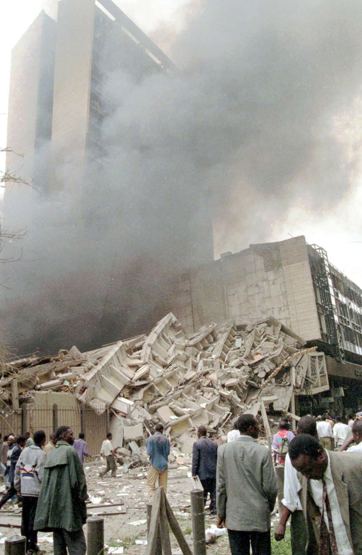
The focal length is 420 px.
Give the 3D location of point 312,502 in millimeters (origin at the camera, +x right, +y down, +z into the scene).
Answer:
(694, 1185, 2196)

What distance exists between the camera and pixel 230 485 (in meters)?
2.72

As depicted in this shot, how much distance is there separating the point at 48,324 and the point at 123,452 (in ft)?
49.1

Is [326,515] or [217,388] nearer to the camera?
[326,515]

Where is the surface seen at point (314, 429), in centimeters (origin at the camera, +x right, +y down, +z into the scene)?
(114, 130, 356)

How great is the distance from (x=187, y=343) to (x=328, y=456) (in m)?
17.7

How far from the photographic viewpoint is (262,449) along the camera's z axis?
9.15 feet

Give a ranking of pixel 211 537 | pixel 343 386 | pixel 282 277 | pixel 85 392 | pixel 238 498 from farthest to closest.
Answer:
pixel 343 386 → pixel 282 277 → pixel 85 392 → pixel 211 537 → pixel 238 498

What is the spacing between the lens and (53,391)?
492 inches

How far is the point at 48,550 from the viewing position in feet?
14.4

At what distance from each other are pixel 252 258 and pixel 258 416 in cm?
1229

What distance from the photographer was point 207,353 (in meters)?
19.3

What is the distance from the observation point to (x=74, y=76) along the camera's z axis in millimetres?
26903

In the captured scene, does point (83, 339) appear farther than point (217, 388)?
Yes

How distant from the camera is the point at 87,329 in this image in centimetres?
2660

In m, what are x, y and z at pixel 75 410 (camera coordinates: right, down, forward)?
(-3.01, 3.82, 11.91)

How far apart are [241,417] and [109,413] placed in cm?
1111

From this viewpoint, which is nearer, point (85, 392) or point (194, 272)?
point (85, 392)

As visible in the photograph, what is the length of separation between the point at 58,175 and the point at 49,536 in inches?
944

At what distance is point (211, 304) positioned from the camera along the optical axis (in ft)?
90.7

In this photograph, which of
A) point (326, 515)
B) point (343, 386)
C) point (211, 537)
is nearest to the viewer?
point (326, 515)

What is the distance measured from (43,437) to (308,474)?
3.17 metres

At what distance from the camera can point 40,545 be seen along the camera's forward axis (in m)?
4.61
